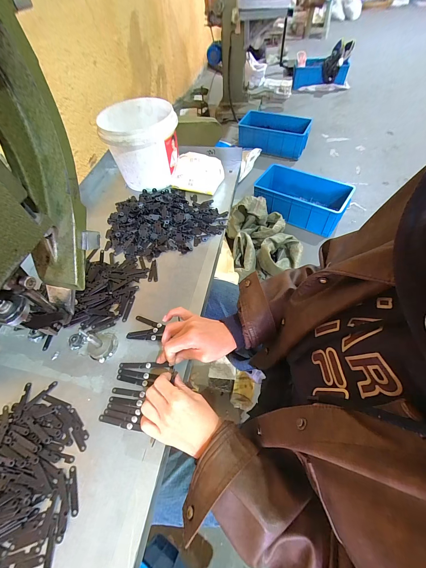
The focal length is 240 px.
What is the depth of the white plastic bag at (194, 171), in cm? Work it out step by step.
Edge pixels: (175, 168), (224, 179)
Physical span ≈ 12.8 cm
Apparent span = √((224 - 175)² + (179 - 168)²) = 50 px
Depth = focal length · physical span / apparent span = 240 · 12.8 / 50 = 61.4 cm
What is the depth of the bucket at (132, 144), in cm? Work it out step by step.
Edge pixels: (138, 97), (139, 192)
Physical span ≈ 24.5 cm
Apparent span = √((139 - 138)² + (192 - 97)²) = 95 px
Depth = focal length · physical span / apparent span = 240 · 24.5 / 95 = 61.9 cm
